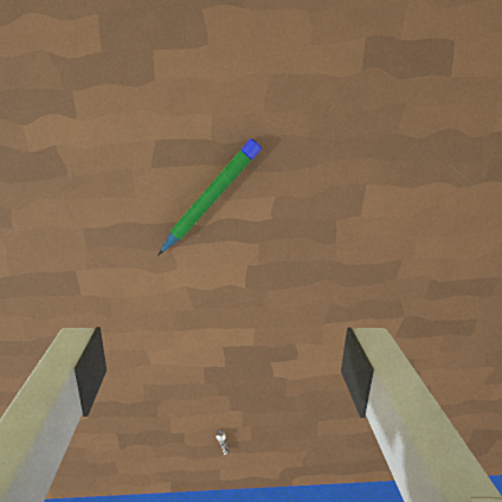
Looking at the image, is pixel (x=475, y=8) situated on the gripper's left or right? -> My answer: right.
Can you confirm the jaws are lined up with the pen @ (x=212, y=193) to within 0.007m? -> No
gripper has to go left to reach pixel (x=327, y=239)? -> No
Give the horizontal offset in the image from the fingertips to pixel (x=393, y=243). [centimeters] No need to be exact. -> Approximately 13cm to the right.
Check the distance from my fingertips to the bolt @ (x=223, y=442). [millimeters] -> Close to 263mm.
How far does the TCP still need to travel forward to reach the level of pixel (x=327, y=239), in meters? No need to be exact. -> 0.16m.
